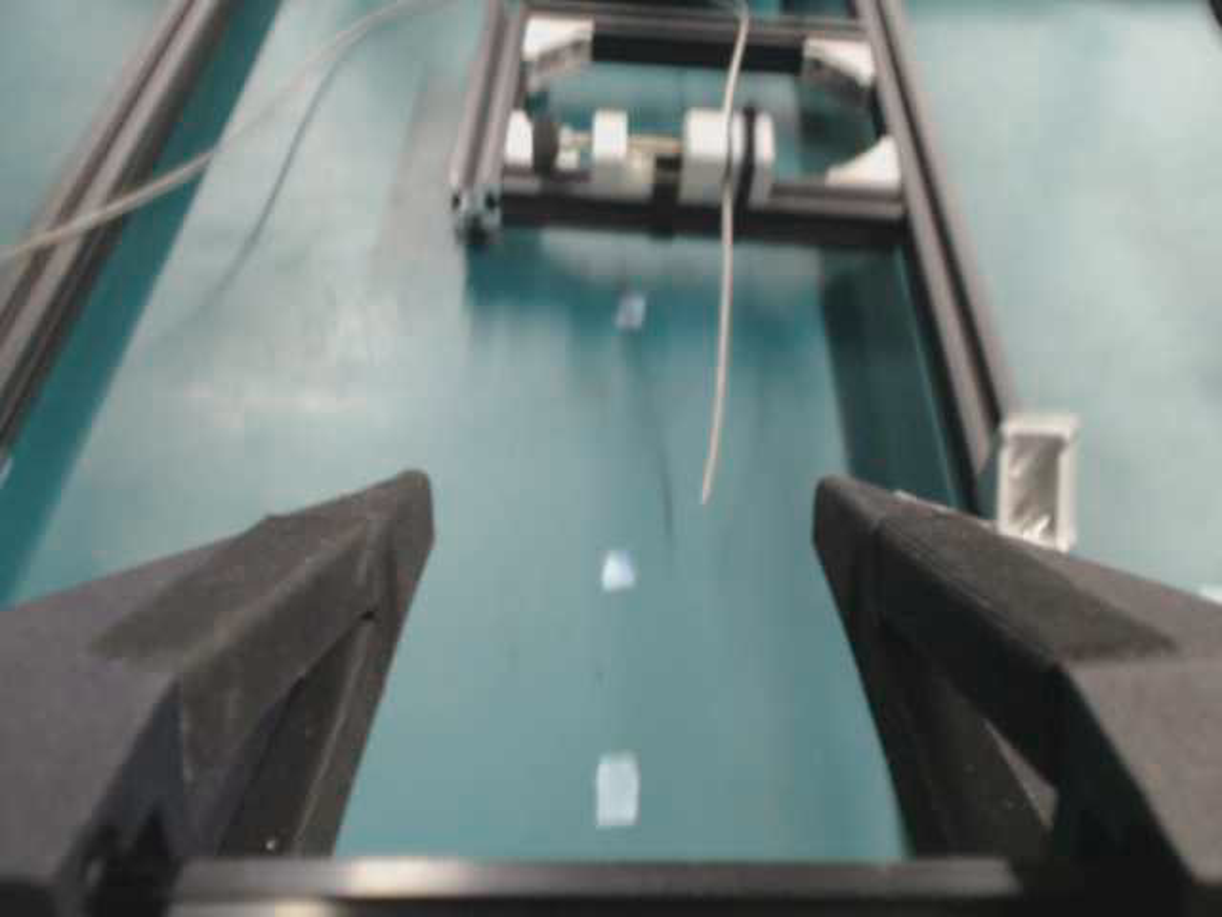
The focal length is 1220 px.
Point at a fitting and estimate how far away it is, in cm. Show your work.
Pixel: (1039, 480)
Endpoints: (998, 481), (1076, 482)
Apparent size = sqrt((1076 - 998)**2 + (482 - 481)**2) = 78 px
Real size ~ 2.1 cm
Distance = focal length * real size / apparent size = 1220 * 2.1 / 78 = 32.8 cm
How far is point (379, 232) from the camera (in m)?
0.475
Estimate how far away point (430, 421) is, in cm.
40.2
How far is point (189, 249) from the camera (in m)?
0.462
